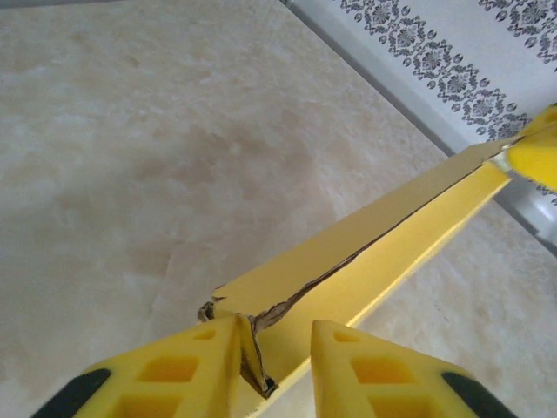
fingertip-to-long yellow strip near (360, 285) distance (centimeters)	3.6
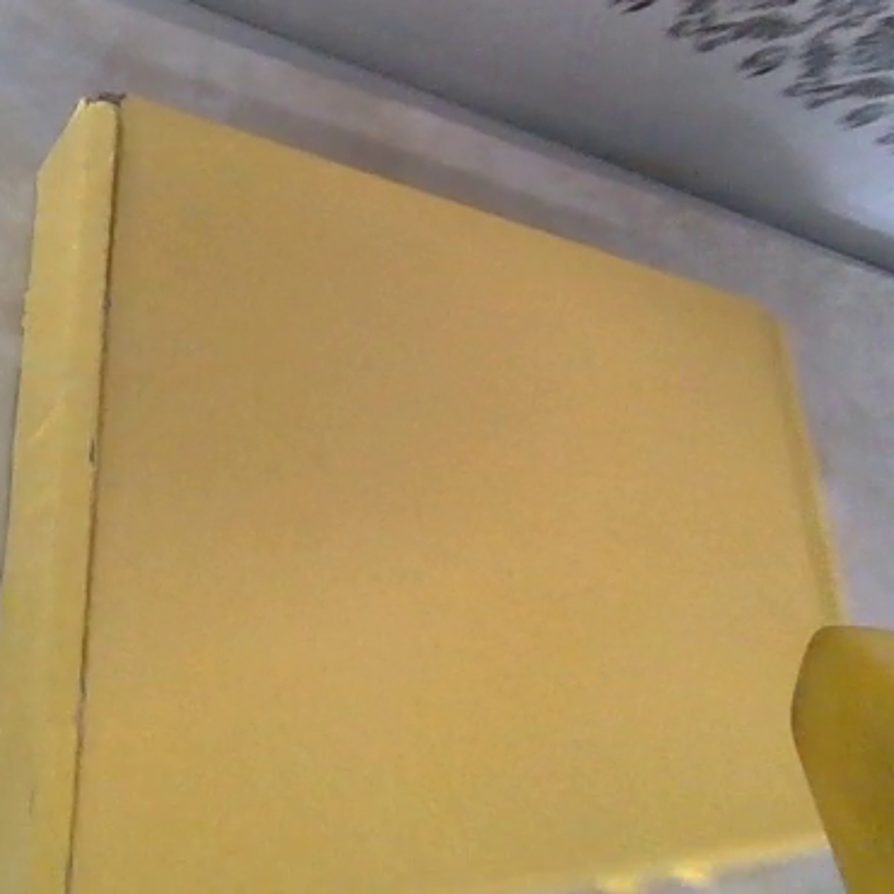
fingertip-to-long yellow strip near (44, 595) distance (centimeters)	5.9
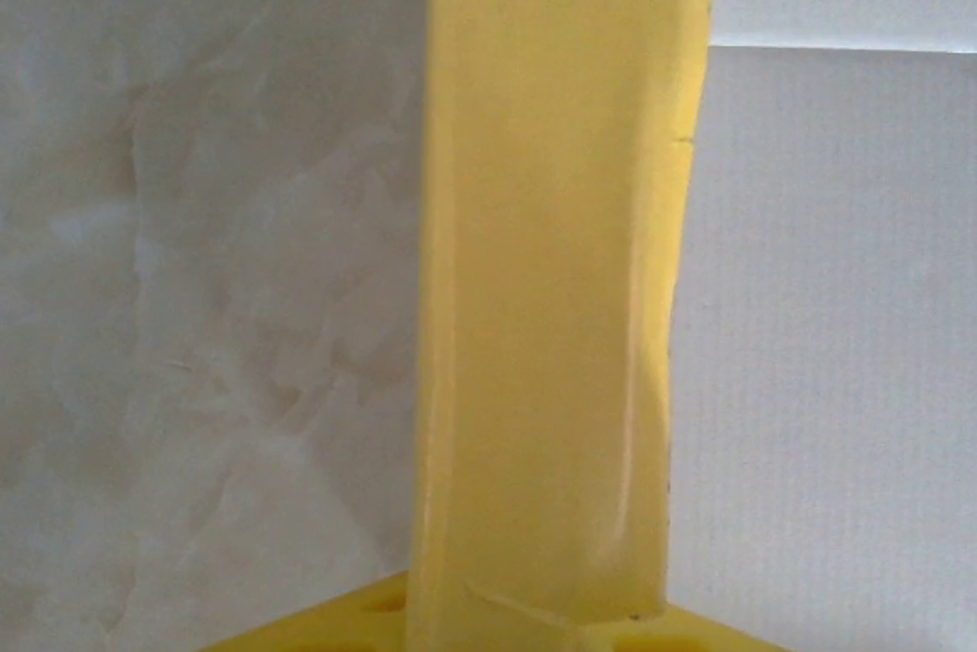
fingertip-to-long yellow strip near (565, 46) distance (centimeters)	7.1
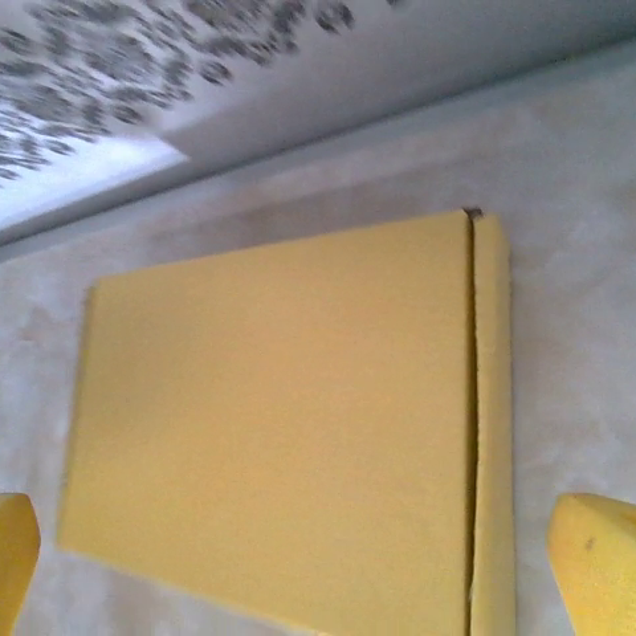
fingertip-to-box near (292, 440) distance (centimeters)	8.5
